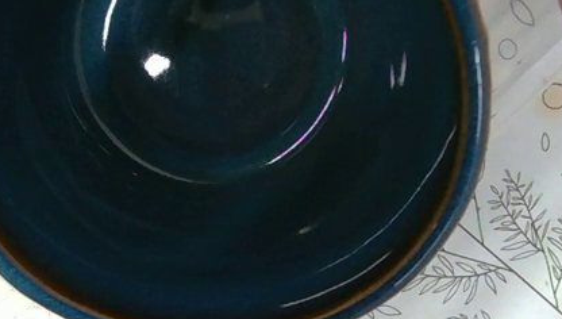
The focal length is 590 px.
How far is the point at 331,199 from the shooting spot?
0.12 m

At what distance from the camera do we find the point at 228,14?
12.3 cm

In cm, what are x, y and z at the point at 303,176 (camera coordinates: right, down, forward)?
(0.4, 0.4, 12.3)

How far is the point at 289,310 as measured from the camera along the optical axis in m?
0.10

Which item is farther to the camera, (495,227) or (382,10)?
(495,227)

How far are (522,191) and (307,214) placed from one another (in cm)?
11.1

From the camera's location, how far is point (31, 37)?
101mm

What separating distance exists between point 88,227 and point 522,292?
0.16 metres

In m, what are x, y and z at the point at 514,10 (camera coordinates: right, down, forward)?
(0.069, -0.044, 0.187)

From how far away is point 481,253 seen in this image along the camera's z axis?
202 mm

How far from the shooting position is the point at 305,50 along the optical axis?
0.412 feet

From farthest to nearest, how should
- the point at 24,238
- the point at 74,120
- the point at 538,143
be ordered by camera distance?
the point at 538,143 > the point at 74,120 > the point at 24,238

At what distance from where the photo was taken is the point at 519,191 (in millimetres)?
200

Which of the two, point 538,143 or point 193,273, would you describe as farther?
point 538,143

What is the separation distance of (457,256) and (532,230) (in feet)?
0.09

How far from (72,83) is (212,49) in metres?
0.03

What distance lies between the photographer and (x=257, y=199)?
4.78 inches

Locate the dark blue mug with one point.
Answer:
[199,104]
